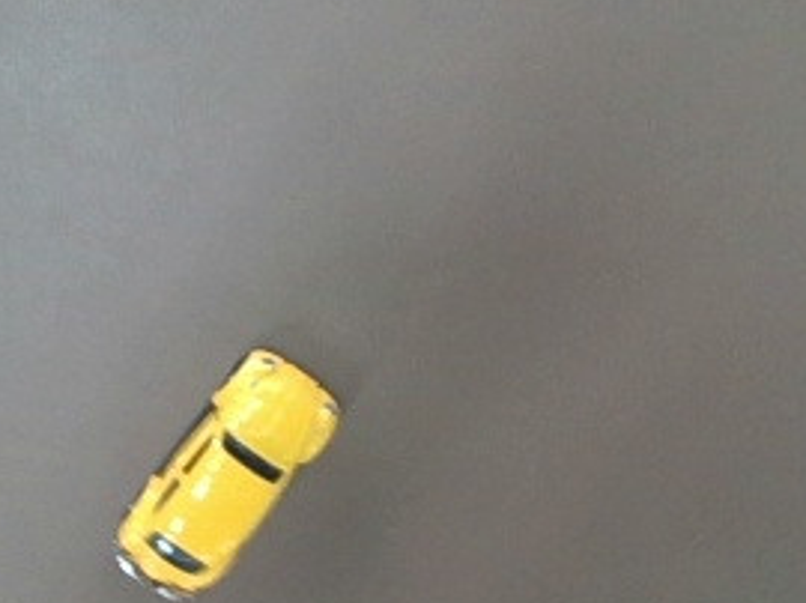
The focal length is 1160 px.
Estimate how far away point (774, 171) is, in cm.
49.9
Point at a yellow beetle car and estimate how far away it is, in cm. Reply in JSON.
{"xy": [231, 470], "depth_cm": 45.6}
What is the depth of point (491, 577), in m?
0.52
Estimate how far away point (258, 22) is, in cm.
45.8
